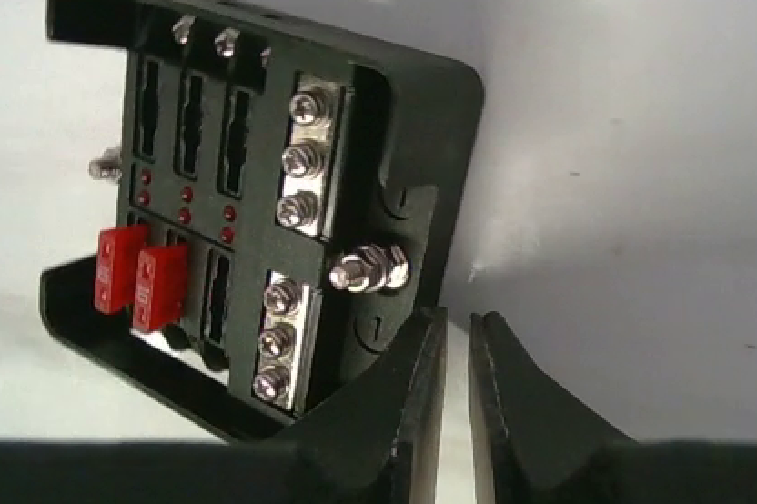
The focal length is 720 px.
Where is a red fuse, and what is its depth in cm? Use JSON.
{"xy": [119, 252], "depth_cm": 15.6}
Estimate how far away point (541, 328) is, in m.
0.150
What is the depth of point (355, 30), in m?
0.155
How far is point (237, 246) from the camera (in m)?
0.145
